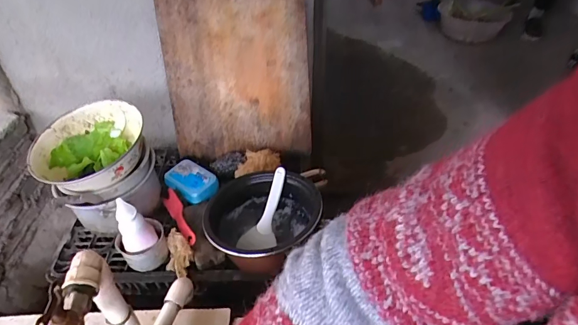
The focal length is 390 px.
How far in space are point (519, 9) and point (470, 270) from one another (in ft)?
7.321

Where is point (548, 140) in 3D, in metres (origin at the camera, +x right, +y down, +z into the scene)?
(0.125, -0.011, 0.191)

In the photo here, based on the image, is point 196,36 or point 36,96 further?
point 36,96

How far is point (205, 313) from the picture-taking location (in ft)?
2.090

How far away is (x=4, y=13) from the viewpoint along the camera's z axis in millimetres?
767

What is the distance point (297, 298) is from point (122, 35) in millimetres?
737

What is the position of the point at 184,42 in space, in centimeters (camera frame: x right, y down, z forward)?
(-21.5, -24.7, 78.0)

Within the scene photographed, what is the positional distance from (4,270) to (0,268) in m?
0.019

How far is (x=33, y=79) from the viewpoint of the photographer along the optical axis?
888 millimetres

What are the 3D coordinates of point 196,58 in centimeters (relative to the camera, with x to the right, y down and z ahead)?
(-19.6, -21.9, 80.5)

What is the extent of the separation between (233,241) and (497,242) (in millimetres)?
541

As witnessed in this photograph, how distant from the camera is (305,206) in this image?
0.738 m

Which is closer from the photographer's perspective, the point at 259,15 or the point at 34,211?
the point at 259,15

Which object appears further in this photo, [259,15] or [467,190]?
[259,15]

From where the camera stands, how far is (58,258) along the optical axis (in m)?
0.724

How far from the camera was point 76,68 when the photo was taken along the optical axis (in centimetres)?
87.9

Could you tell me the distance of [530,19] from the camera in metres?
1.916

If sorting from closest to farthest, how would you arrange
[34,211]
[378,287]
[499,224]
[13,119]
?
[499,224] < [378,287] < [13,119] < [34,211]

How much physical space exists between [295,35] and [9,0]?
582 millimetres

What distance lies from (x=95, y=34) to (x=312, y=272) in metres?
0.764

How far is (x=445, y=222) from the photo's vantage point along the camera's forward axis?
9.38 inches

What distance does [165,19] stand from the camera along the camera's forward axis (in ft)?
2.477

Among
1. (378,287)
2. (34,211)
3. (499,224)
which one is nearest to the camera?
(499,224)
